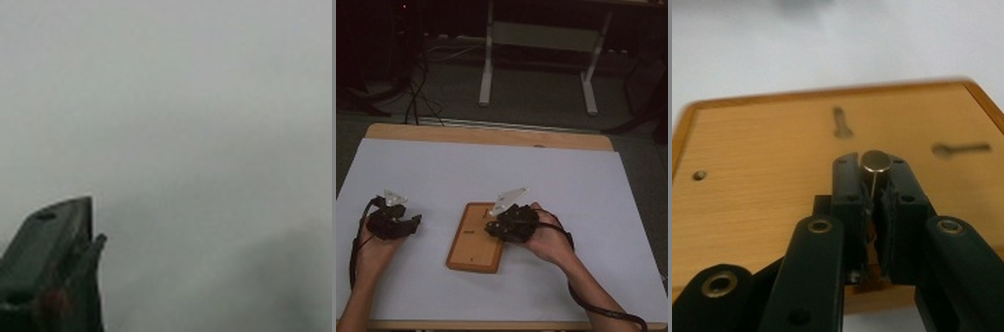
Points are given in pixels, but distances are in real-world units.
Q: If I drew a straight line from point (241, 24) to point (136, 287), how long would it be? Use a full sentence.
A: Point (136, 287) lies at a distance from point (241, 24) of about 6.9 cm.
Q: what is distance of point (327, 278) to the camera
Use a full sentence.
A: Point (327, 278) sits 12.2 cm from the camera.
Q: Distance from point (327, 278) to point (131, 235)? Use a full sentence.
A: Point (131, 235) and point (327, 278) are 4.0 cm apart.
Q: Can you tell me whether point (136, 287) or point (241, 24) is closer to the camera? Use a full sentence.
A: Of point (136, 287) and point (241, 24), the lower depth value goes to point (136, 287).
